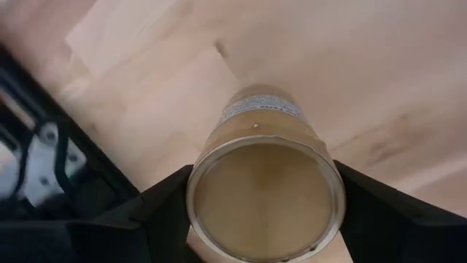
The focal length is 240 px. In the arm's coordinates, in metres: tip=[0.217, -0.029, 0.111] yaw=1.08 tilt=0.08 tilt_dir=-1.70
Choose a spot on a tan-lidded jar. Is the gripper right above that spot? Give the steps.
Tan-lidded jar: pixel (266, 194)
Going straight down, the gripper lands at: (257, 175)
Offset right in the picture ≈ 0.003 m
Offset up in the picture ≈ 0.005 m (as if seen from straight overhead; perspective puts the point's pixel below the landing spot)
Picture right, in the arm's axes = (cos(yaw), sin(yaw)) = (cos(1.08), sin(1.08)) = (0.471, 0.882)
Picture up, in the arm's axes = (-sin(yaw), cos(yaw)) = (-0.882, 0.471)
Move = offset right * picture right + offset up * picture up = 0.003 * (0.471, 0.882) + 0.005 * (-0.882, 0.471) = (-0.003, 0.005) m
Goal = tip + move = (0.217, -0.029) + (-0.003, 0.005) = (0.214, -0.024) m
Length of the move = sqrt((-0.003)^2 + 0.005^2) = 0.006 m
Lined up (within 0.02 m)? 0.006 < 0.02, so yes
